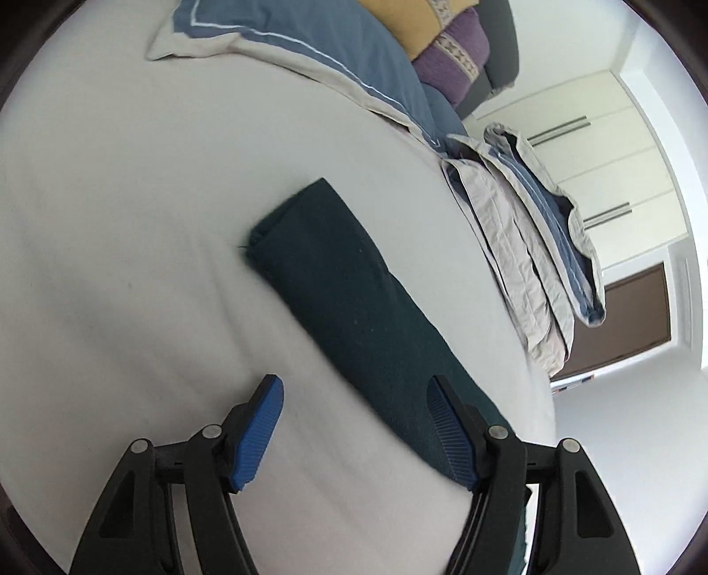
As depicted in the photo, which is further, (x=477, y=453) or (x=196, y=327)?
(x=196, y=327)

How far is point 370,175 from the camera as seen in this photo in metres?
0.271

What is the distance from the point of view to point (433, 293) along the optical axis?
28.9 cm

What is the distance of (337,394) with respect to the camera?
0.148 meters

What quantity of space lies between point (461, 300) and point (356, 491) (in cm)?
29.4

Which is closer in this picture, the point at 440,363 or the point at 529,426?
the point at 440,363

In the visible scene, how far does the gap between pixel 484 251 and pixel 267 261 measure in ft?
1.967

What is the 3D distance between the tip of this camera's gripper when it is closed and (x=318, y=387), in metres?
0.022

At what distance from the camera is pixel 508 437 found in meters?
0.067

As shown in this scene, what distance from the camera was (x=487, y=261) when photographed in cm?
60.6

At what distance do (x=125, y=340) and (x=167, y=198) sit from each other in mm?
72

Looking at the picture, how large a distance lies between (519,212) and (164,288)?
76.5 centimetres

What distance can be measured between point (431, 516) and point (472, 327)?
0.265 m

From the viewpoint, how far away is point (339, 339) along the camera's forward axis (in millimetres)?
157

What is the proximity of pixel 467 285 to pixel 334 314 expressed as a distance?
1.026 feet

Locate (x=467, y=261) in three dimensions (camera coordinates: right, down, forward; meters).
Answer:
(0.207, -0.076, 0.454)

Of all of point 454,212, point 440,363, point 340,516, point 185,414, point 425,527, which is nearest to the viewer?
point 185,414

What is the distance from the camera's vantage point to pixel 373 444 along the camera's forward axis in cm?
15.5

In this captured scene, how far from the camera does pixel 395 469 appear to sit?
16.2 centimetres

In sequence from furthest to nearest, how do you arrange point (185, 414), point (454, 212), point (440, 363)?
point (454, 212)
point (440, 363)
point (185, 414)

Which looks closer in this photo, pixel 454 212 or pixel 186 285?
pixel 186 285

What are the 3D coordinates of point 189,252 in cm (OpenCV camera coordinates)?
(-7.6, -2.4, 10.8)

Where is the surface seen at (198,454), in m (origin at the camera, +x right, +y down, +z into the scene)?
(-0.045, 0.043, 0.060)

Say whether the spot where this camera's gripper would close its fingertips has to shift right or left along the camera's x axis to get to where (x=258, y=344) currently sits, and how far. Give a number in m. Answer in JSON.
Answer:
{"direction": "left", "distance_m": 0.044}

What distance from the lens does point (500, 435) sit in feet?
0.226

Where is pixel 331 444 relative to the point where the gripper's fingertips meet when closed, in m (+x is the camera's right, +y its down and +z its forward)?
(-0.011, 0.041, 0.002)

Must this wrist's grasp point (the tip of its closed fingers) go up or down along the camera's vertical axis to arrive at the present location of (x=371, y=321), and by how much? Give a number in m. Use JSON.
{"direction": "up", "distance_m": 0.023}
